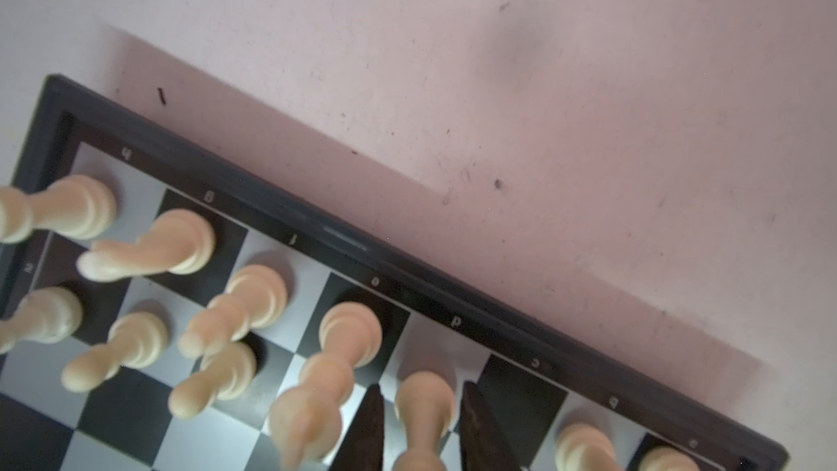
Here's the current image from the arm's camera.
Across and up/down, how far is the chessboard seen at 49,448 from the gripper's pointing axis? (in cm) 12.1 cm to the left and 3.0 cm down
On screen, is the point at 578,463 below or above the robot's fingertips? below
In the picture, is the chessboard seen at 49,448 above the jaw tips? no
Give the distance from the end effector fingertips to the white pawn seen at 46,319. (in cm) approximately 10.9 cm
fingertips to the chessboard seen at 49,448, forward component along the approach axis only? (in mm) approximately 7 mm
